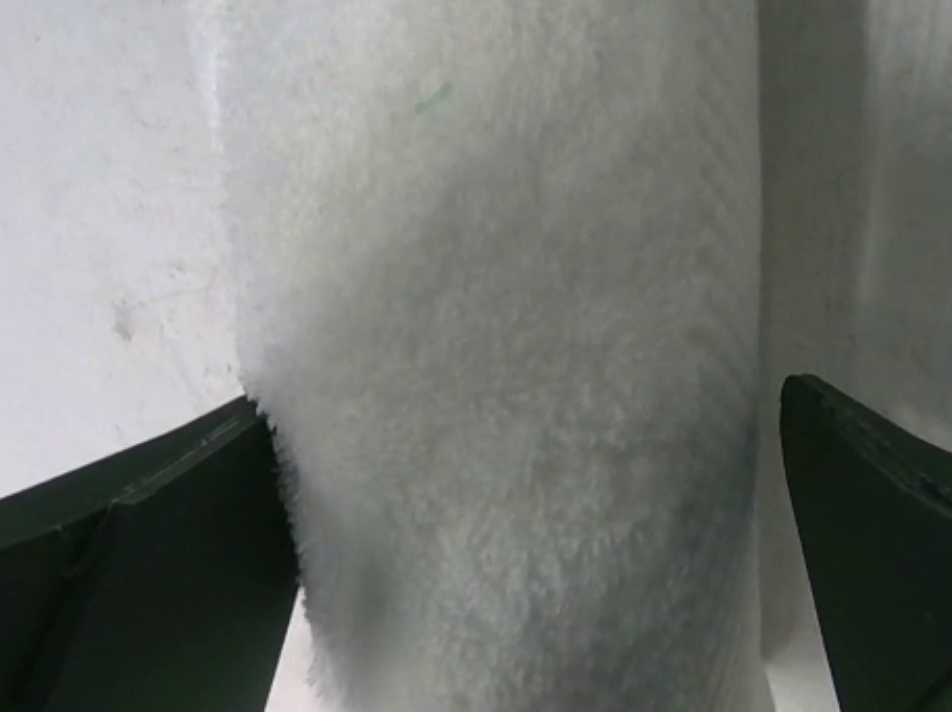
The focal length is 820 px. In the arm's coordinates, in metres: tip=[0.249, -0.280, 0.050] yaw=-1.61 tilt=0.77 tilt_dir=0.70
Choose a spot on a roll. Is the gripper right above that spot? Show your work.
Roll: at (507, 304)
Where the gripper would land: (557, 388)
Error right in the picture ≈ 0.009 m (measured parallel to the ground, though from here the point appears left of the landing spot)
Error up in the picture ≈ 0.025 m
Picture right, in the arm's axes = (cos(yaw), sin(yaw)) = (cos(-1.61), sin(-1.61)) = (-0.039, -0.999)
Picture up, in the arm's axes = (-sin(yaw), cos(yaw)) = (0.999, -0.039)
Move = error right × picture right + error up × picture up = 0.009 × (-0.039, -0.999) + 0.025 × (0.999, -0.039) = (0.025, -0.010) m
Target = tip + move = (0.249, -0.280) + (0.025, -0.010) = (0.274, -0.290) m
Distance to move = √(0.025² + (-0.010)²) = 0.027 m
Lined up (within 0.02 m)? 0.027 ≥ 0.02, so no
